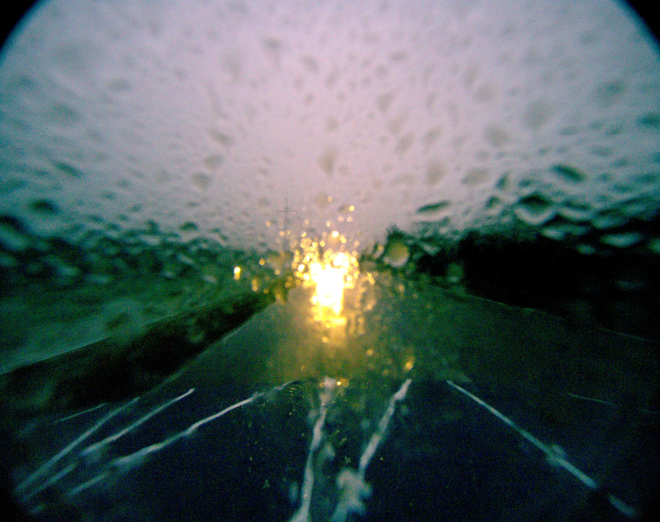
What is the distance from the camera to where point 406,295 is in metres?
10.5

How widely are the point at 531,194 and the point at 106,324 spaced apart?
3180cm

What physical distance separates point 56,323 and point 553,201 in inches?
1411

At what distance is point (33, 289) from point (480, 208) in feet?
284

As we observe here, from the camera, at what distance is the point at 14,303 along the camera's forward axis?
3090 cm

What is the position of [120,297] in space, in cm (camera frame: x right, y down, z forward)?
(-3006, 479, 3299)

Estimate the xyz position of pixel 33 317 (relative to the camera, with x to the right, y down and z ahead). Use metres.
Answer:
(-26.84, 4.83, 20.87)

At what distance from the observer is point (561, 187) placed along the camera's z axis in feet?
46.6

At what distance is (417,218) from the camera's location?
3092cm

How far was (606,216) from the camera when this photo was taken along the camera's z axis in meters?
9.25

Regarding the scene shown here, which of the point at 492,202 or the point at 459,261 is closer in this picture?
the point at 492,202

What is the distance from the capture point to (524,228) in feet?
45.8

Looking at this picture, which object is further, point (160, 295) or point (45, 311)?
point (160, 295)

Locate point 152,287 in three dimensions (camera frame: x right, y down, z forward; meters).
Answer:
(-35.14, 4.66, 45.67)

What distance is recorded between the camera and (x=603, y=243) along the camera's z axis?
975 cm

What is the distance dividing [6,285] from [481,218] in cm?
10197

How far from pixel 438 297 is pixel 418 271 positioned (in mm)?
18011

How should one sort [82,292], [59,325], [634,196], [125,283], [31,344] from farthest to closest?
[125,283], [82,292], [59,325], [31,344], [634,196]

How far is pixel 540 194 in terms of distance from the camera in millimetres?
12644

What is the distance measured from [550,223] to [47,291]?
247 feet

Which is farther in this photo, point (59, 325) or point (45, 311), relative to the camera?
point (45, 311)

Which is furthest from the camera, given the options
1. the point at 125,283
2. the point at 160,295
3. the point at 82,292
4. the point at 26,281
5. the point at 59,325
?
the point at 26,281

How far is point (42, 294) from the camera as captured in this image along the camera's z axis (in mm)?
41572
